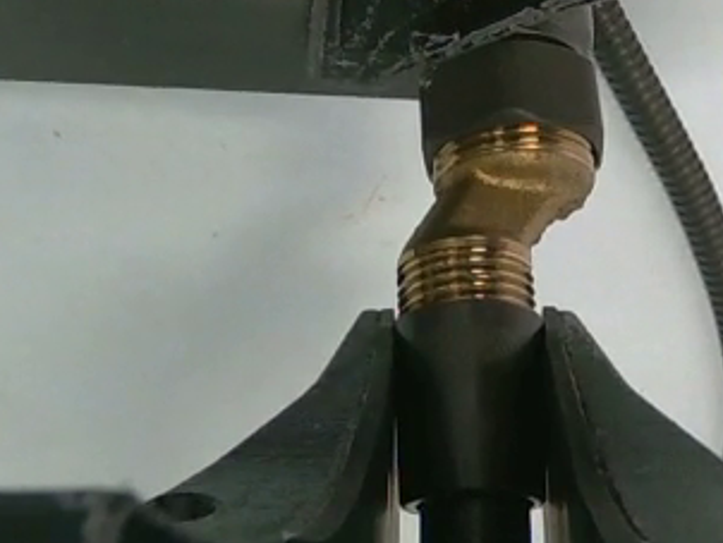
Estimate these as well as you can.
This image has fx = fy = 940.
**Which is nearer to the camera, would you say: the spot at pixel (405, 462) or the spot at pixel (144, 185)?**
the spot at pixel (405, 462)

**Using depth, how far is the spot at pixel (144, 185) from the spot at pixel (547, 388)? Report lengths in mm.**
128 millimeters

**What's the distance from my viewpoint to the spot at pixel (547, 388)? Report lengths in mm.**
126 millimeters

**Tell me how far it is between the spot at pixel (405, 462) and the spot at pixel (329, 493). Report lengths in mm.**
49 millimeters

**How far does the spot at pixel (329, 493) lie from the point of view of this shot? Report lengths in mm.**
82 millimeters

**Between the spot at pixel (436, 247) and the spot at pixel (84, 235), which is nearer the lens?**
the spot at pixel (436, 247)

**What's the straight distance from the spot at pixel (84, 235) over to the spot at pixel (436, 247)? Report lengths in mm.**
108 millimeters

